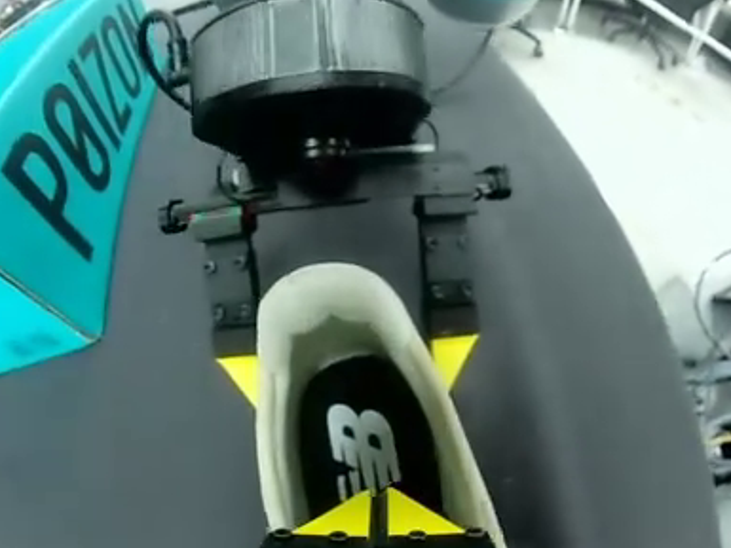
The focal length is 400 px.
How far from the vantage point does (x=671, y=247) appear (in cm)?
118.4

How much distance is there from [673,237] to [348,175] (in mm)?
1589

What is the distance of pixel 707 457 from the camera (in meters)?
0.178

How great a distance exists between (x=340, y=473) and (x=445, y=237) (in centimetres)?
11.1

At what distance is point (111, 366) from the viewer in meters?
0.224

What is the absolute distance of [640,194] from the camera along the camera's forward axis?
51.67 inches

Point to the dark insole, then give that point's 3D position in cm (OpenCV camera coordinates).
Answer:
[361, 435], at (-0.2, 7.1, 16.6)

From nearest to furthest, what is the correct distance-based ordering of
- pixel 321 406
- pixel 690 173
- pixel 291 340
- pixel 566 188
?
pixel 291 340, pixel 321 406, pixel 566 188, pixel 690 173

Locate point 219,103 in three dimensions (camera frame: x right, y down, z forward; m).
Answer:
(-0.034, -0.041, 0.084)

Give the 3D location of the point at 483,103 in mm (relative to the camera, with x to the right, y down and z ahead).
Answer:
(109, -167, 349)

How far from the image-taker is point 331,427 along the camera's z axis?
0.168 metres

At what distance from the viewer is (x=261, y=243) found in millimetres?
267

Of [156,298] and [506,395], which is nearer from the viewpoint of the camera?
[506,395]

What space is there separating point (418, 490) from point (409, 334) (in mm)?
79

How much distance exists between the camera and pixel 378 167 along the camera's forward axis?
0.486 ft

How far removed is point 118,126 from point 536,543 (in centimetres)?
44.2

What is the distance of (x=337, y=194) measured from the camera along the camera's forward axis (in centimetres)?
15.1

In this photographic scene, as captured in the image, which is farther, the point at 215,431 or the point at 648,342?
the point at 648,342
